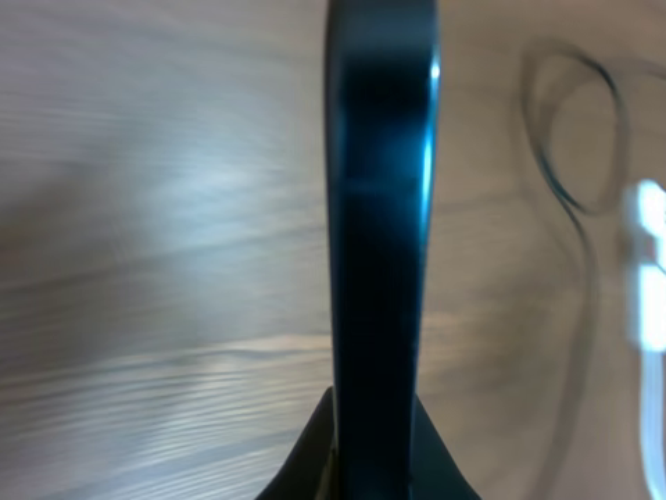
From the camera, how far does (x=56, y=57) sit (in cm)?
27.6

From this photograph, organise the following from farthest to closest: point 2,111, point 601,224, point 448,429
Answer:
1. point 601,224
2. point 448,429
3. point 2,111

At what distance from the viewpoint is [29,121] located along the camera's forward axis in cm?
27.1

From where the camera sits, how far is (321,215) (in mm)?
351

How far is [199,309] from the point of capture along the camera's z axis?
1.026 ft

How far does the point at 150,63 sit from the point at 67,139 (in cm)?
6.9

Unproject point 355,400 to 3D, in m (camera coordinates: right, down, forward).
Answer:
(0.003, 0.020, 0.060)

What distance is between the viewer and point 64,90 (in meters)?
0.278

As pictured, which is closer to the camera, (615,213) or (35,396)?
(35,396)

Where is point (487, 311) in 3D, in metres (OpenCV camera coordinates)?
(0.152, 0.061, 0.430)

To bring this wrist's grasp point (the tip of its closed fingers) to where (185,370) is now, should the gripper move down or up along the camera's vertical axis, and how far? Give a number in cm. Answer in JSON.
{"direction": "down", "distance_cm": 4.6}

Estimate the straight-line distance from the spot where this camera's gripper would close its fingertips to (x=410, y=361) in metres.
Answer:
0.043

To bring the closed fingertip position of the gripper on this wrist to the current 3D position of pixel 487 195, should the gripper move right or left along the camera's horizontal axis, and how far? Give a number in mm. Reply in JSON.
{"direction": "right", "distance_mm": 143}

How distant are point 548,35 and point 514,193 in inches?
7.13

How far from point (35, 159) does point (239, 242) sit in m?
0.125

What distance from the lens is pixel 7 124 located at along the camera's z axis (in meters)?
0.267

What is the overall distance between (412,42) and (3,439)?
322 millimetres

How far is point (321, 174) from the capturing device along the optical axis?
0.350m

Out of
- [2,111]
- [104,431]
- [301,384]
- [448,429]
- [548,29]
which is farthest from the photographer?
[548,29]

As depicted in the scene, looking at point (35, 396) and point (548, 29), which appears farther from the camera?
point (548, 29)

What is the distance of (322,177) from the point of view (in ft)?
1.151

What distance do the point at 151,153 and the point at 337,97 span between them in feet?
0.929

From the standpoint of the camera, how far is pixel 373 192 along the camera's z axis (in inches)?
1.86

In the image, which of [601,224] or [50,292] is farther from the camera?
[601,224]

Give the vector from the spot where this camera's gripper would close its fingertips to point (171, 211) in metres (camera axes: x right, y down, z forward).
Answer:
(-0.112, -0.059, 0.209)

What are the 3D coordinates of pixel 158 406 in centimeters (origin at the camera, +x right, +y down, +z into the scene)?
(-11.2, 10.1, 30.3)

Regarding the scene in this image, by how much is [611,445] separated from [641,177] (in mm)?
345
